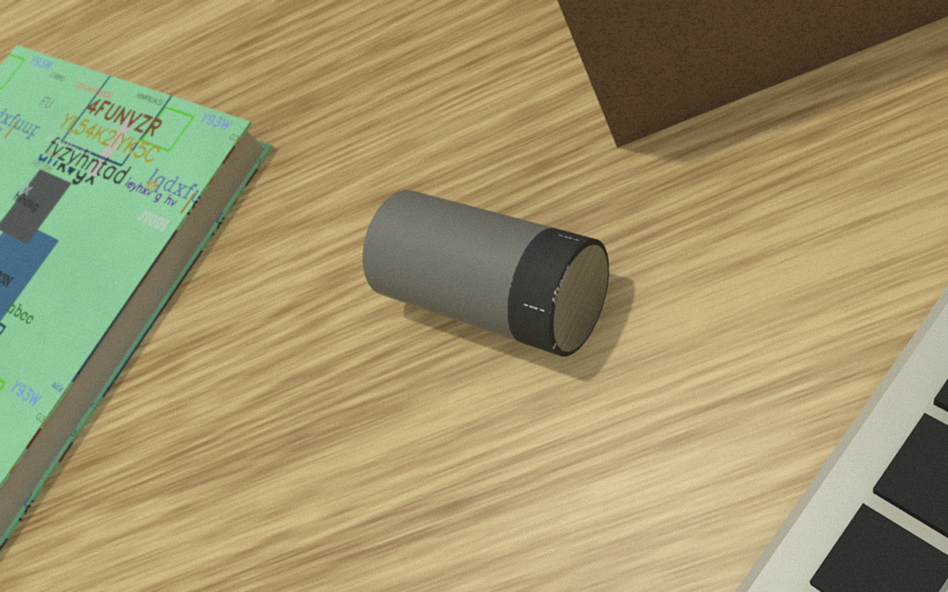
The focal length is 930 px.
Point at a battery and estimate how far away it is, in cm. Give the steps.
Position in the image: (487, 270)
Endpoints: (364, 241), (603, 304)
Span in the image = √((603 − 364)² + (304 − 241)²) = 247 px
Real span ≈ 5.5 cm
Distance = focal length × real span ÷ span in the image = 930 × 5.5 ÷ 247 = 20.7 cm
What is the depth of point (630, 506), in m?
0.186
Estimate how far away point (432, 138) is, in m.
0.251
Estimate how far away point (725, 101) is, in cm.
22.0
